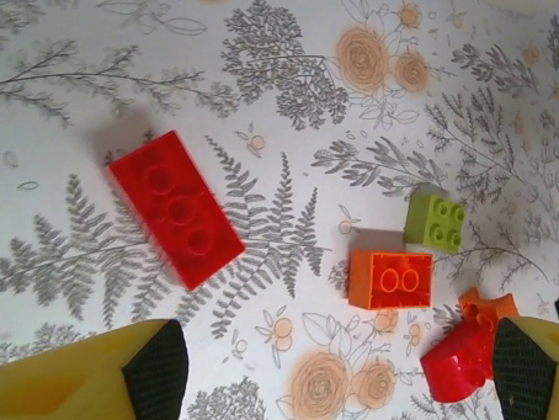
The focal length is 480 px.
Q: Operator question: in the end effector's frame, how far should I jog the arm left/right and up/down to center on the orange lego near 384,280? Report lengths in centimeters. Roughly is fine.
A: right: 3, down: 11
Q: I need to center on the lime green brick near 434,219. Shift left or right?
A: right
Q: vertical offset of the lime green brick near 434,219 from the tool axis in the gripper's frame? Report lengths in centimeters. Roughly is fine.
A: down: 9
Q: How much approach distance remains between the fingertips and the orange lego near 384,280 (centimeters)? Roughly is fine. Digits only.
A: 15
